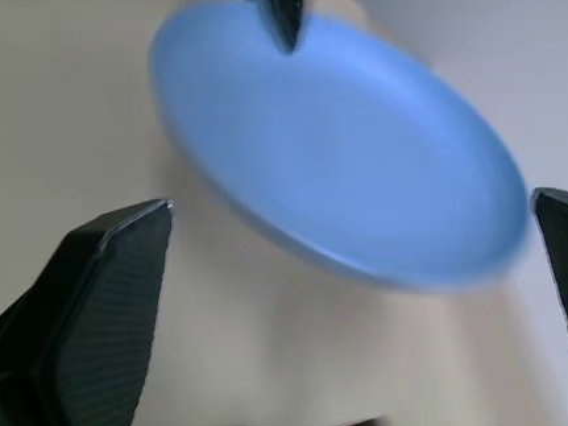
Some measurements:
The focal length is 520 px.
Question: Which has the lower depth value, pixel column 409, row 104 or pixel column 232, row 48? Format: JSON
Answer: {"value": "pixel column 232, row 48"}

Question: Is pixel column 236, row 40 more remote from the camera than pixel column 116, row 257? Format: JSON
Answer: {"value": true}

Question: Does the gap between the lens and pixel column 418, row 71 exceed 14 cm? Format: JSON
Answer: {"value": true}

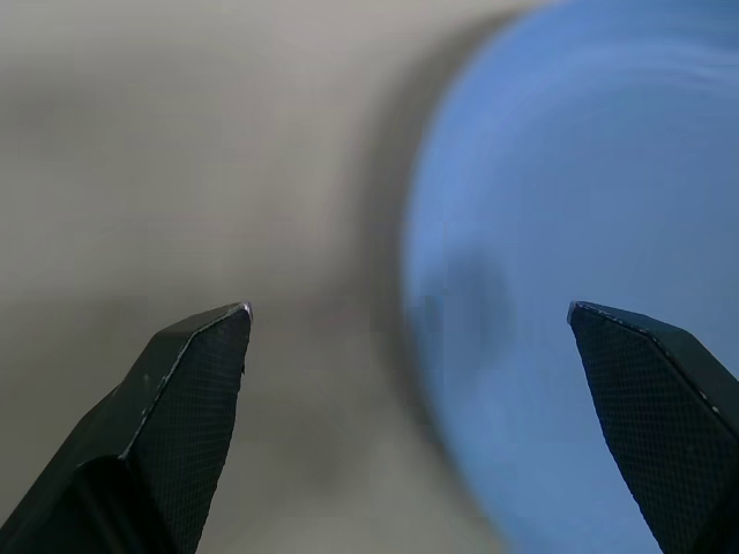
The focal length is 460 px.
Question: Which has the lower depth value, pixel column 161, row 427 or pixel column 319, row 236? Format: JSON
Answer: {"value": "pixel column 161, row 427"}

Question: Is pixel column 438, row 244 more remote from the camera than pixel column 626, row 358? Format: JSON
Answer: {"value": true}

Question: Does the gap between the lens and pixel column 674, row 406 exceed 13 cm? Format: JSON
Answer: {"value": false}

